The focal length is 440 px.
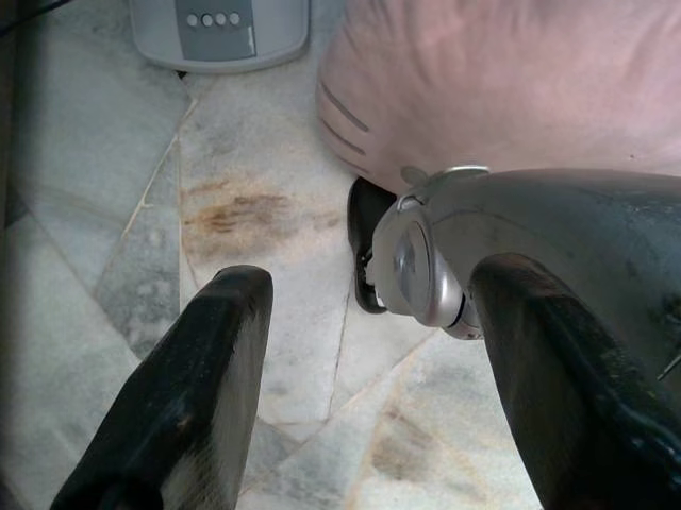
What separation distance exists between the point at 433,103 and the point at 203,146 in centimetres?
35.6

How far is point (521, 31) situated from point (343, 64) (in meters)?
0.16

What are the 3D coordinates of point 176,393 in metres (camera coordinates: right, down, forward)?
(-0.022, 0.019, 0.057)

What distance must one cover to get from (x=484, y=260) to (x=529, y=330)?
1.12 inches

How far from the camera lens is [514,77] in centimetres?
31.3

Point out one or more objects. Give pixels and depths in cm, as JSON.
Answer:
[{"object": "pink pillow", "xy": [501, 85], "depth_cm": 31.9}]

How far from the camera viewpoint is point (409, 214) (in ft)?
0.83

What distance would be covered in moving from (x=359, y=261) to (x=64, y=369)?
451 mm

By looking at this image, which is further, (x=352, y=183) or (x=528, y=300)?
(x=352, y=183)

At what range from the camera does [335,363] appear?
1.990 feet

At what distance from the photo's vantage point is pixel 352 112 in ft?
1.42

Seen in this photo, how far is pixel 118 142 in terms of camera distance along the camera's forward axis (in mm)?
595

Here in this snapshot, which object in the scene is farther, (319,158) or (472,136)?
(319,158)

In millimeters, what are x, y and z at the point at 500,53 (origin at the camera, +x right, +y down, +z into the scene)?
(112, -141, 306)

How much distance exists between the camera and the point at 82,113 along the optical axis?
1.953ft

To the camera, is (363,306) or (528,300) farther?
(363,306)

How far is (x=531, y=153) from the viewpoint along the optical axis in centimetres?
36.3

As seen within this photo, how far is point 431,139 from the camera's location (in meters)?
0.39
